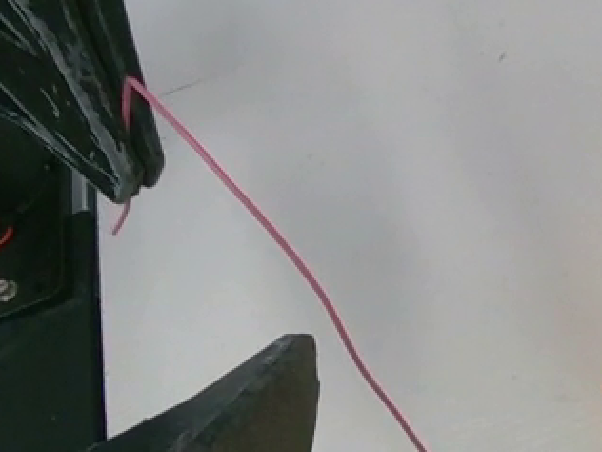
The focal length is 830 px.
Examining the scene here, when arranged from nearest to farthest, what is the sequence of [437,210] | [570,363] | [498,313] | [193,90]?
1. [570,363]
2. [498,313]
3. [437,210]
4. [193,90]

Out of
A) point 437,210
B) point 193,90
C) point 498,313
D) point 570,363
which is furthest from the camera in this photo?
point 193,90

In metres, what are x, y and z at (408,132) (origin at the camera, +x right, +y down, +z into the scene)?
(0.066, -0.056, 0.497)

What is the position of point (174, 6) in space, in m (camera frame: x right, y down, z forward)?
(-0.089, -0.163, 0.656)

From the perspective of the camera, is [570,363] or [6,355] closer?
[570,363]

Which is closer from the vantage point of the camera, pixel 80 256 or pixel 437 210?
pixel 437 210

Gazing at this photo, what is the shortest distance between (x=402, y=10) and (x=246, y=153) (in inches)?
5.67

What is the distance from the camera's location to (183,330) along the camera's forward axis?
18.85 inches

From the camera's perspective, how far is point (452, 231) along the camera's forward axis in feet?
1.46

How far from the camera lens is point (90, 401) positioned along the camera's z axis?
0.48 meters

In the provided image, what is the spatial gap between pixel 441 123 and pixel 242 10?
0.20m

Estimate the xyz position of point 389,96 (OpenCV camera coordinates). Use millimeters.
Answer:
(57, -81, 520)

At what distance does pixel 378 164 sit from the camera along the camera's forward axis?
1.614 feet

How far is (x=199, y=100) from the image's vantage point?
0.58 m

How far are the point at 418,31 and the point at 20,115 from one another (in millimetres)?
376

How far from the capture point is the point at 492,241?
431 mm

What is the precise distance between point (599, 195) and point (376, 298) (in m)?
0.13

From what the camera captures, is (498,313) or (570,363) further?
(498,313)

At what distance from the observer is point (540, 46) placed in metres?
0.50

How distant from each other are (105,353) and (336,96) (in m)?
0.21

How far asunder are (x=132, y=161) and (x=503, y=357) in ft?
0.81

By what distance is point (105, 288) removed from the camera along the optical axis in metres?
0.52

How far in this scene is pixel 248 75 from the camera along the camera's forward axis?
58.0 cm
